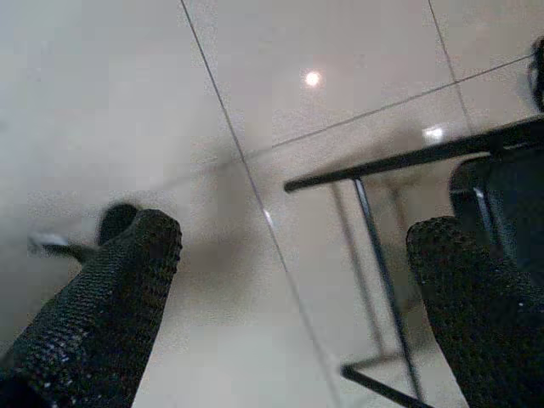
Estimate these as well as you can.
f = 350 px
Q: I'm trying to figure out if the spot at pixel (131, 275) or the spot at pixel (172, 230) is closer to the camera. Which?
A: The spot at pixel (131, 275).
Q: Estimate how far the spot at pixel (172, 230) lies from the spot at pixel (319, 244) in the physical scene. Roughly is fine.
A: It comes to 61 centimeters.
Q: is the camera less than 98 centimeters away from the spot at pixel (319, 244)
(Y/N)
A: Y
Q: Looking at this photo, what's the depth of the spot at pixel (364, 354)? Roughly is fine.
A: Roughly 72 centimeters from the viewpoint.
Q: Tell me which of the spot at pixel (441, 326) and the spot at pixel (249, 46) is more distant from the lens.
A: The spot at pixel (249, 46) is further.
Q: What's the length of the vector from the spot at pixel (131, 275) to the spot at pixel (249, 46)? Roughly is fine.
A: About 65 centimeters.
